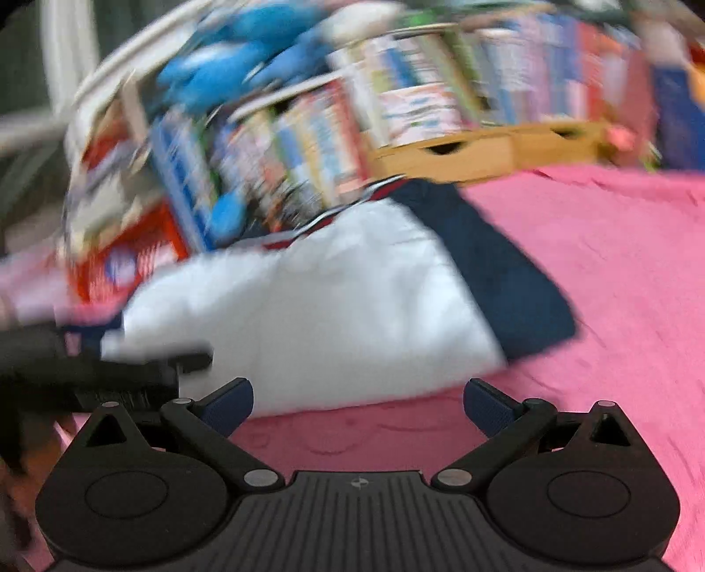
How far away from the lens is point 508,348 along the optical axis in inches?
6.32

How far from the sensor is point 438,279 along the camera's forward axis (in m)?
0.200

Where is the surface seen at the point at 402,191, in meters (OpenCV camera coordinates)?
(0.044, -0.115, 0.322)

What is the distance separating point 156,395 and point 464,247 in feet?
0.664

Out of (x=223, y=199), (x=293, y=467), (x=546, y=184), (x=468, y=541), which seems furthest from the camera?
(x=223, y=199)

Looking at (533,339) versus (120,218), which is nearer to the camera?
(533,339)

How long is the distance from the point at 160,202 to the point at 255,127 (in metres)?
0.210

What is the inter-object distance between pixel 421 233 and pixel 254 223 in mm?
378

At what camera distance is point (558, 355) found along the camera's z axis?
0.517 ft

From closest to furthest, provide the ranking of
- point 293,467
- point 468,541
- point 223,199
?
point 468,541
point 293,467
point 223,199

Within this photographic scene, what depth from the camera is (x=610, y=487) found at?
0.040 m

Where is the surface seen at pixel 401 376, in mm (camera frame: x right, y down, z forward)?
(22, 39, 173)

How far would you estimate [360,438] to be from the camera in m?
0.154

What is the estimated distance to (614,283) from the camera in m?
0.189

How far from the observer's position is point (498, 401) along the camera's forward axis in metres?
0.103

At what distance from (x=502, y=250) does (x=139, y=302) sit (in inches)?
13.94

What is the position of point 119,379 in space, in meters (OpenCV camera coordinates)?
(-0.117, 0.037, 0.126)

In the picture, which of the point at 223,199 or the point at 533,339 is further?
the point at 223,199

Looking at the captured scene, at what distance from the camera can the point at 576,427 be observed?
71mm

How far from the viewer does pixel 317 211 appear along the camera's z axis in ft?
1.741

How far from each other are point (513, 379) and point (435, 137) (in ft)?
1.426

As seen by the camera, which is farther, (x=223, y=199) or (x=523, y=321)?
(x=223, y=199)

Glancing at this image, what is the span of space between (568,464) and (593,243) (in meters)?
0.272
